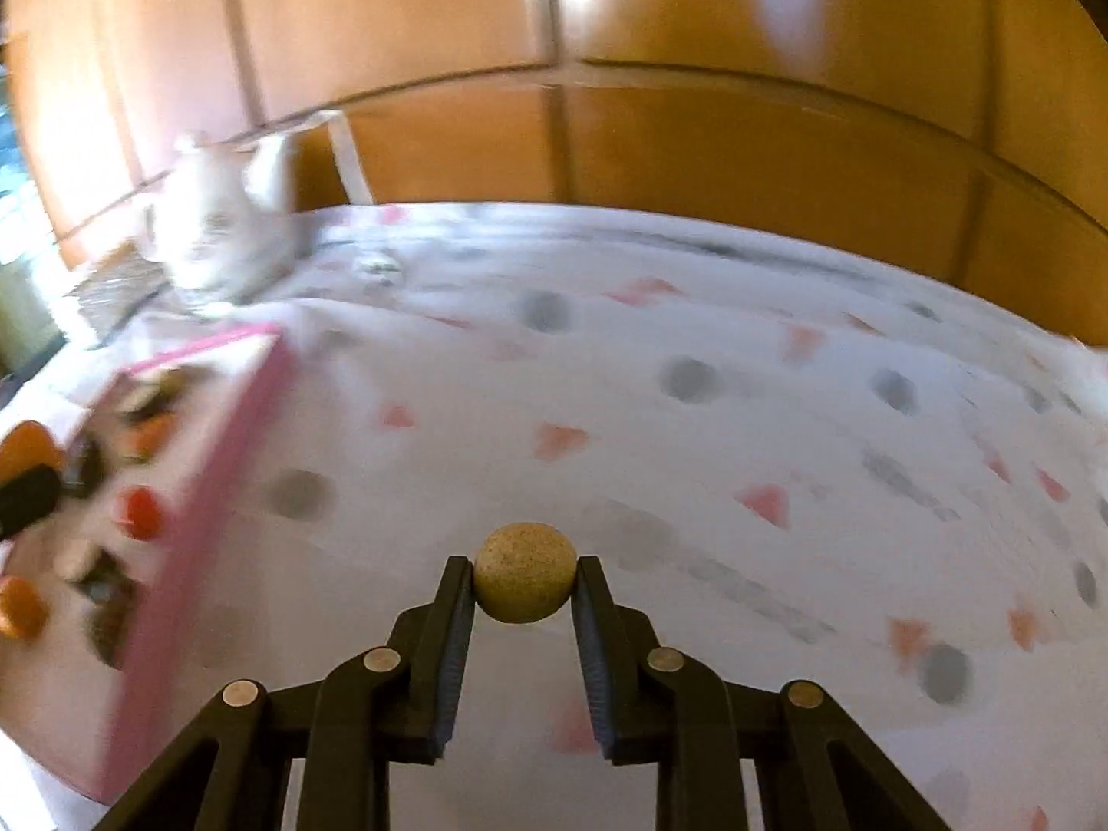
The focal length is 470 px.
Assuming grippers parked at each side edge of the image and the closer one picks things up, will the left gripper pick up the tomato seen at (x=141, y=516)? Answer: yes
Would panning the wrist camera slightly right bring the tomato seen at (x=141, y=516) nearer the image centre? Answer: no
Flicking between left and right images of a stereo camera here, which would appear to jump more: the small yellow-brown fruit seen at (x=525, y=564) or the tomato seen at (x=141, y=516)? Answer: the small yellow-brown fruit
